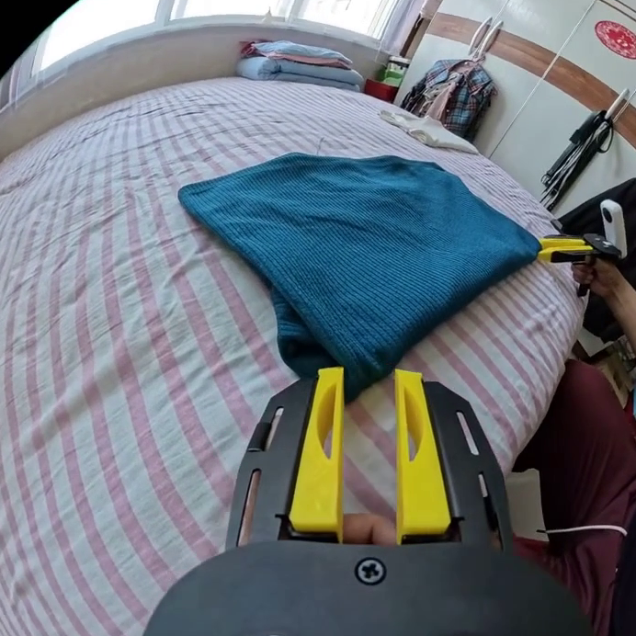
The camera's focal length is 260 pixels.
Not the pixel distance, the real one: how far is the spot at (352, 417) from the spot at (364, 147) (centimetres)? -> Roughly 79.0 centimetres.
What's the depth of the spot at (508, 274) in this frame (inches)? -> 16.1 inches, roughly.
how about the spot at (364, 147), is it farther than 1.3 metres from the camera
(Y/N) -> N
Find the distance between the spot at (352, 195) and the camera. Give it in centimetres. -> Roughly 45.0 centimetres.
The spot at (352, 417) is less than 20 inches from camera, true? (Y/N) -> Y
